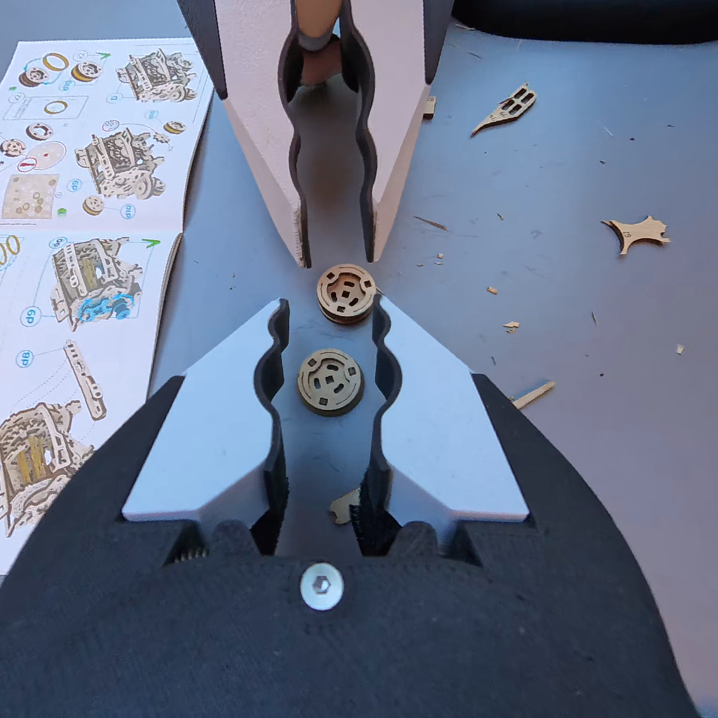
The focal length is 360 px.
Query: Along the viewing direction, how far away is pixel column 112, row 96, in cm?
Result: 20.1 cm
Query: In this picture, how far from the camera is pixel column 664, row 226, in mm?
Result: 180 mm
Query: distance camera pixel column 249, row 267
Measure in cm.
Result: 17.3 cm
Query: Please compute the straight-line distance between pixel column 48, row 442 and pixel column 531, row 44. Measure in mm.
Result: 337 mm
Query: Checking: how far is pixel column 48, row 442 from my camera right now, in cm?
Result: 14.7 cm
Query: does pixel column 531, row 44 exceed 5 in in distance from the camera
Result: yes
